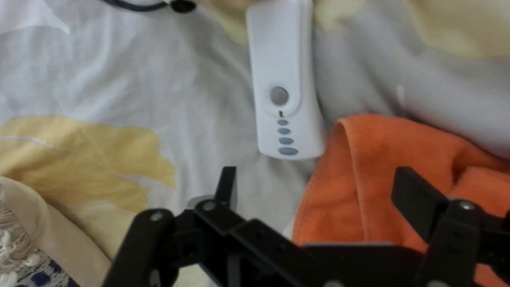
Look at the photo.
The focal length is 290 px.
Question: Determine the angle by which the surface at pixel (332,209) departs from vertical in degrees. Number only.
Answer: 67

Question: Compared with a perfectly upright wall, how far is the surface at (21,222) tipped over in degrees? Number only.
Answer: 20

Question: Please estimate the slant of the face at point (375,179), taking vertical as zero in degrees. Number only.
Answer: 82

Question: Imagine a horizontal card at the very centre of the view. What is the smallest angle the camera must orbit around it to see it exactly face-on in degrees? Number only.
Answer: 29

